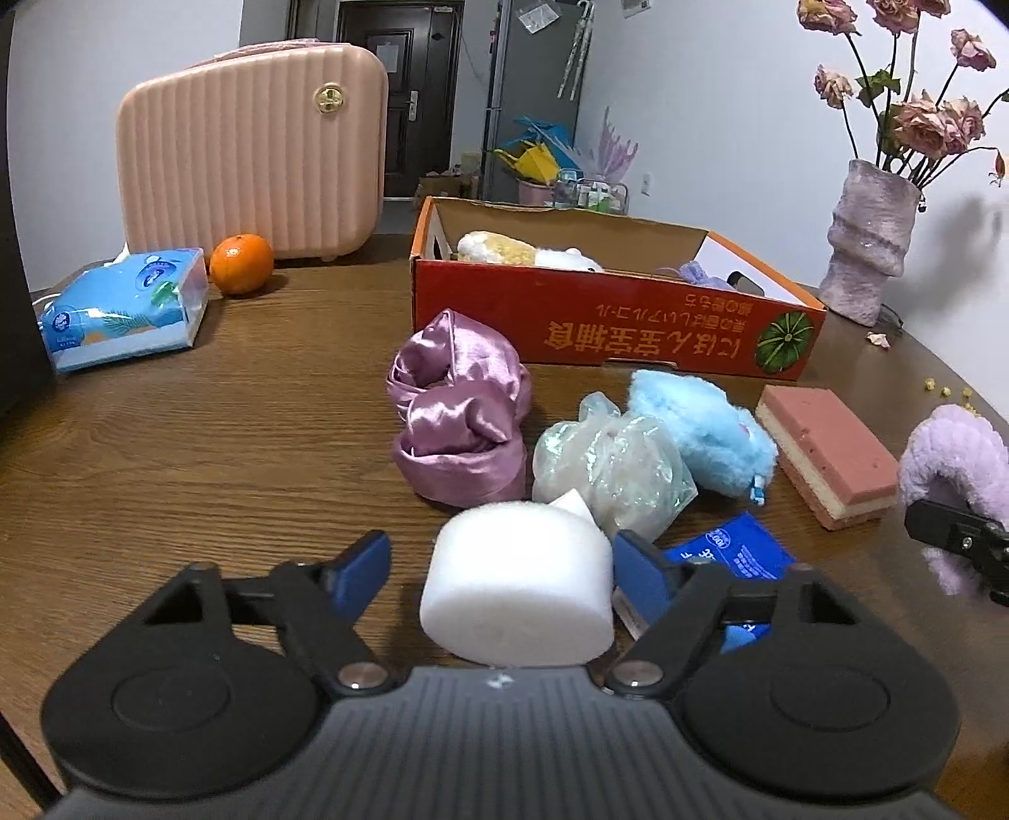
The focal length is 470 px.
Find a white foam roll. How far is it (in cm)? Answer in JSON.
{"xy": [520, 576], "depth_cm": 11.8}
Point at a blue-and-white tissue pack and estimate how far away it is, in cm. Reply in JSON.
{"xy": [145, 303], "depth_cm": 26.2}
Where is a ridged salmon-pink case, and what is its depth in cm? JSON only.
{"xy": [268, 140], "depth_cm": 35.5}
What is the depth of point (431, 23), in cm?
318.6
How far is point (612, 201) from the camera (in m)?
1.824
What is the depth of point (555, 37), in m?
2.148
